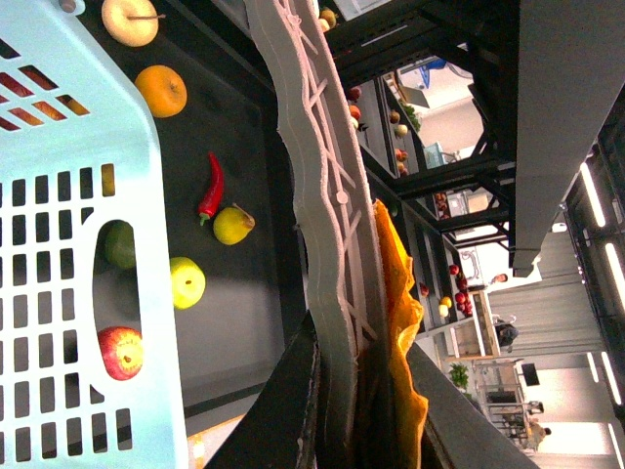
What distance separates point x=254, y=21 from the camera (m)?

0.090 meters from the camera.

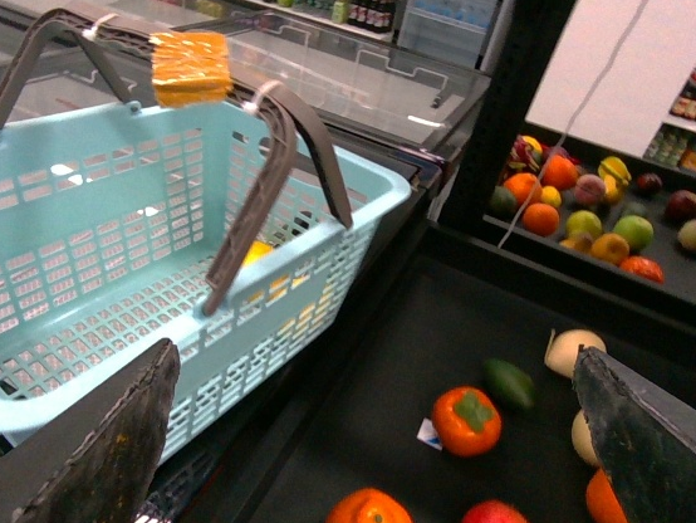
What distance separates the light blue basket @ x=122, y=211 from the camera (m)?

0.530 meters from the camera.

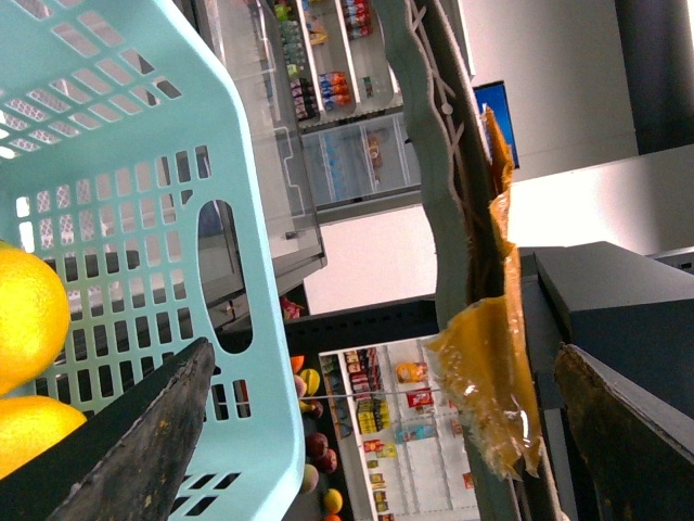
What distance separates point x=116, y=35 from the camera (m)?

0.239 meters from the camera.

